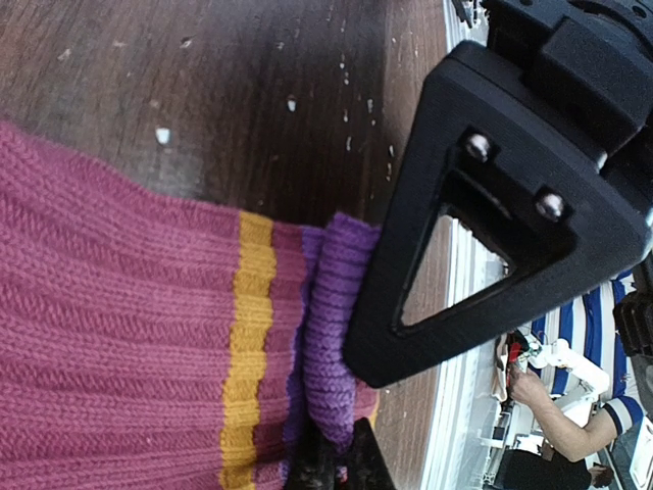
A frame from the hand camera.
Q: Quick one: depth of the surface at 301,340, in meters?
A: 0.086 m.
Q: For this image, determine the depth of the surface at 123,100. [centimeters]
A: 5.0 cm.
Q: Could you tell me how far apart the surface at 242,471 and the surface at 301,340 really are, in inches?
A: 1.4 in.
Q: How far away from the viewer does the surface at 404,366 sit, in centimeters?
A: 7.9 cm.
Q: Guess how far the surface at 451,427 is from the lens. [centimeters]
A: 25.6 cm.
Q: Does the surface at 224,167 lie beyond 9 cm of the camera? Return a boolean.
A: False
